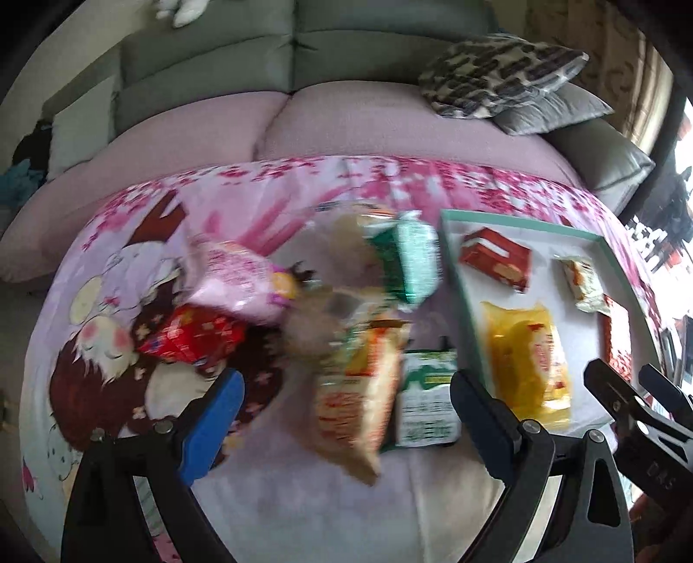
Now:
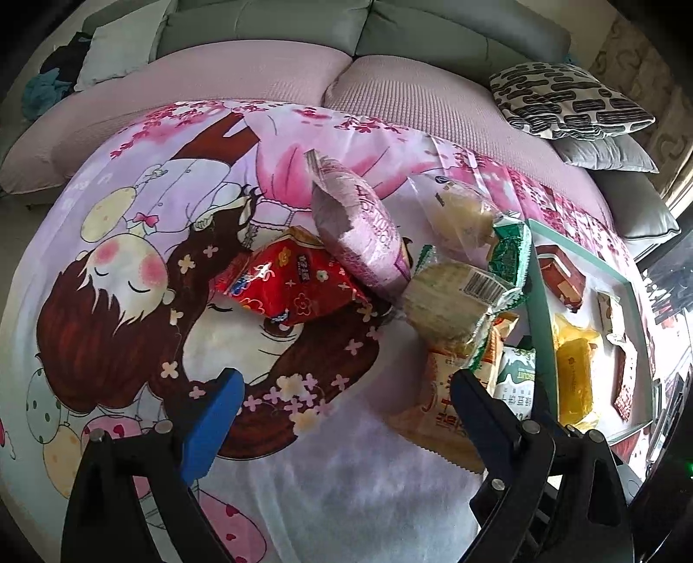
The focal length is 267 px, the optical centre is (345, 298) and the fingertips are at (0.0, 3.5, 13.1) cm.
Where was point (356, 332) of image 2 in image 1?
[266, 364]
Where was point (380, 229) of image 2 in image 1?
[238, 280]
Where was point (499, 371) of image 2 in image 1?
[397, 381]
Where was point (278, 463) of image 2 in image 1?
[217, 477]
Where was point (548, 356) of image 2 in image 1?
[469, 352]
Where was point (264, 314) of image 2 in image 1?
[186, 362]
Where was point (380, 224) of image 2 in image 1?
[236, 275]
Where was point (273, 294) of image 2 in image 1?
[186, 346]
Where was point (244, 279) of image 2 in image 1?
[159, 339]
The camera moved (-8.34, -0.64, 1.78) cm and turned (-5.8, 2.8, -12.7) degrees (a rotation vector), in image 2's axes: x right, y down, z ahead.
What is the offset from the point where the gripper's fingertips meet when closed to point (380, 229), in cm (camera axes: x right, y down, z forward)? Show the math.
Same point in image 1: (238, 280)
Lens distortion: small
With the camera's turn undone = (238, 280) rotated by (5.8, -2.8, 12.7) degrees = (231, 227)
Disparity in x = 231 - 380 = -149 px
Pixels from centre = 231 - 345 = -114 px
Depth = (focal length × move right - pixels from centre × move ahead) / disparity = (267 × (-8.34) - (-114) × 1.78) / (-149) = (-2226.78 - (-202.92)) / (-149) = -2023.86 / (-149) = 13.6 cm
Right of the camera = (x - centre x) × depth / focal length = (380 - 345) × 13.6 / 267 = 1.8 cm
Down from the camera = (y - centre y) × depth / focal length = (229 - 298) × 13.6 / 267 = -3.5 cm
From the fingertips = (right, down, depth) - fingertips = (1.8, -3.5, 13.6) - (0.0, 3.5, 13.1) = (1.8, -7.0, 0.5) cm
If I closed now, would that point be between the fingertips? no
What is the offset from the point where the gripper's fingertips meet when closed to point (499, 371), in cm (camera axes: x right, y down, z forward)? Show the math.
Same point in image 1: (397, 381)
Lens distortion: too large to triangulate
Depth by eye ≈ 14.5 cm
Right of the camera ≈ 9.8 cm
Down from the camera ≈ 4.7 cm
From the fingertips = (right, down, depth) - fingertips = (9.8, 4.7, 14.5) - (0.0, 3.5, 13.1) = (9.8, 1.2, 1.4) cm
If I closed now, would that point be between the fingertips? no
